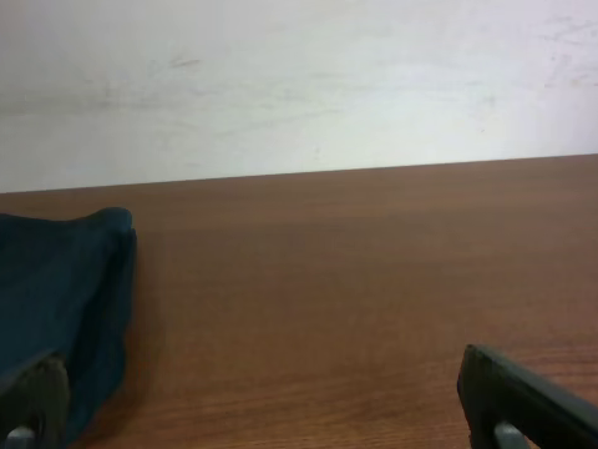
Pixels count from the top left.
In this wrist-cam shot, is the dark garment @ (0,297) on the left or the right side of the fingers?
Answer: left
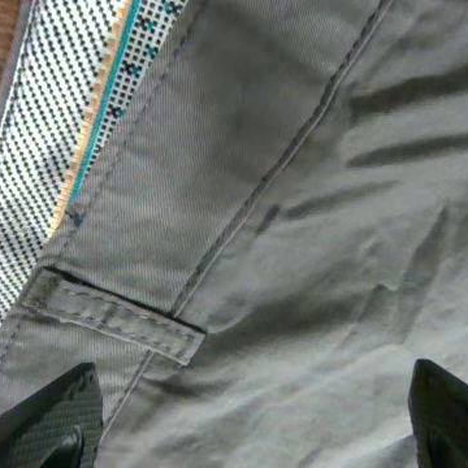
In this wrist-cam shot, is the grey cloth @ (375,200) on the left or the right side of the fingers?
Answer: right
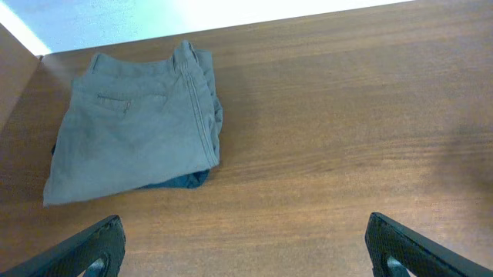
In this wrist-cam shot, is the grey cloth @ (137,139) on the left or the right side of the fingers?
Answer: left
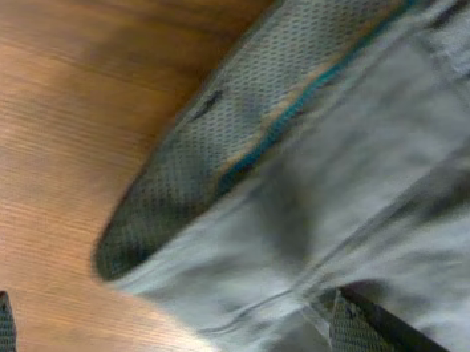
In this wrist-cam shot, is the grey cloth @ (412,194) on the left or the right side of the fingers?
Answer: right
